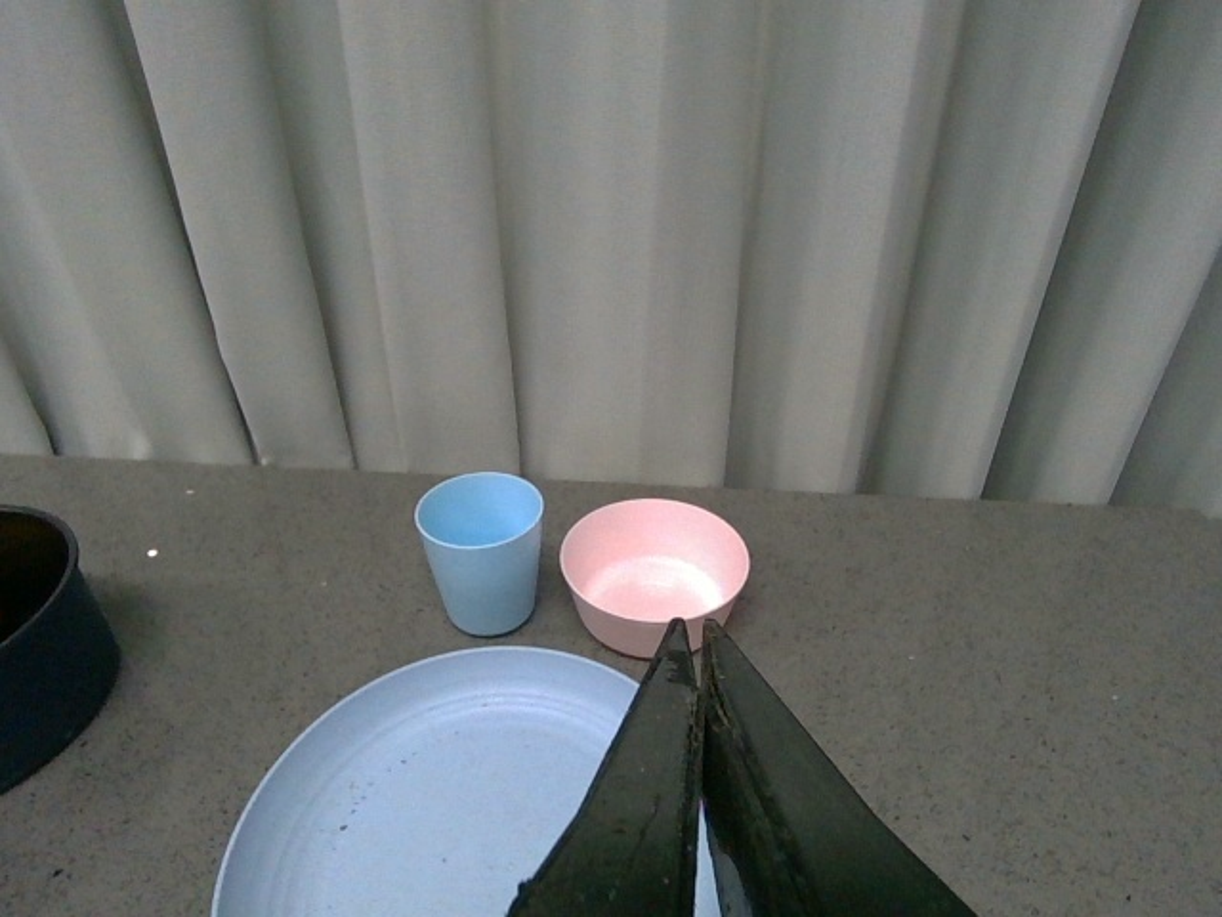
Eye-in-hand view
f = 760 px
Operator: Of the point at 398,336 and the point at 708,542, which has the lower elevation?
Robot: the point at 708,542
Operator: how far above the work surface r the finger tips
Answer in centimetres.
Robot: approximately 27.9 centimetres
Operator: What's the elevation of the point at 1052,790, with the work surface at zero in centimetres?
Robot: approximately 0.0 centimetres
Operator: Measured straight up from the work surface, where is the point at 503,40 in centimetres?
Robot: approximately 32.1 centimetres
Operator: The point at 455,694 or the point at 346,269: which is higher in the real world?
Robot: the point at 346,269
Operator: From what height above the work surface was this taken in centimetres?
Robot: approximately 35.2 centimetres
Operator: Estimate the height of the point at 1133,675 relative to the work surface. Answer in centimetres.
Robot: approximately 0.0 centimetres
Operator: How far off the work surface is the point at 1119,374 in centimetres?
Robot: approximately 11.1 centimetres
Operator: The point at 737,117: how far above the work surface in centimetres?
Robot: approximately 27.9 centimetres
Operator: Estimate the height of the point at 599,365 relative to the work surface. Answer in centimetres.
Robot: approximately 10.4 centimetres
